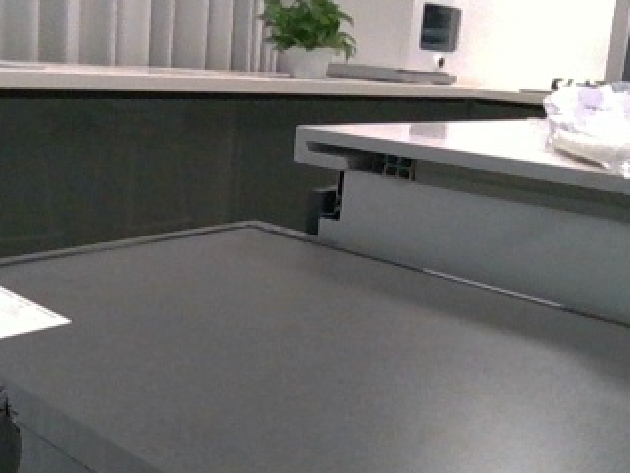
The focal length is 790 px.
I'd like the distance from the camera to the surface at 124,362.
About 21 inches

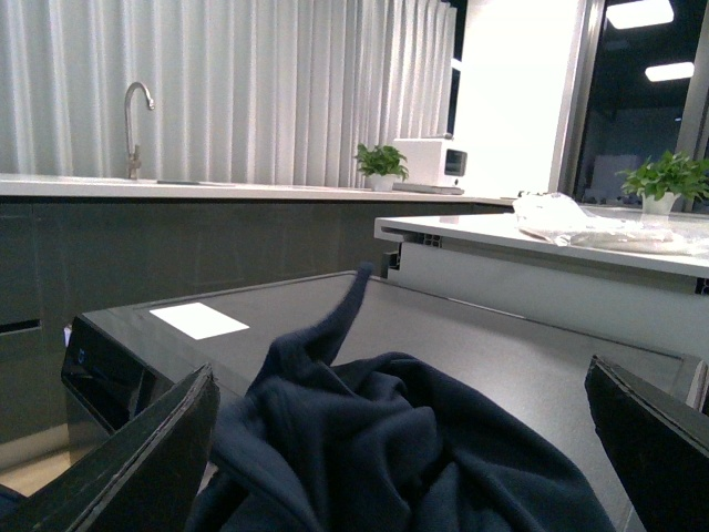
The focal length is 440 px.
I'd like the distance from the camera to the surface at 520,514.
About 8 inches

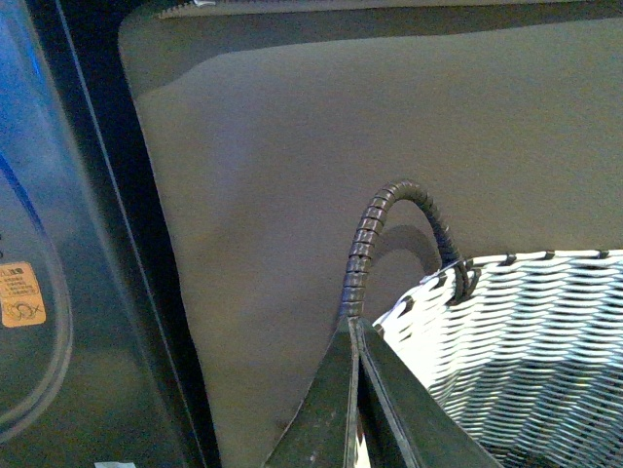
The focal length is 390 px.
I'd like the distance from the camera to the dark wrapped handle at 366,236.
About 7 inches

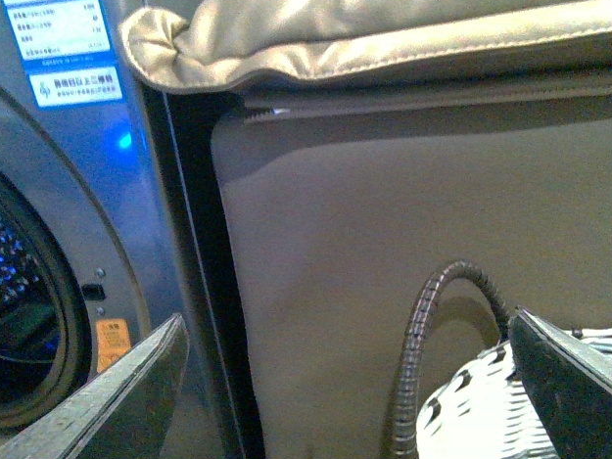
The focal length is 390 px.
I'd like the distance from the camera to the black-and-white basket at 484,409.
About 10 inches

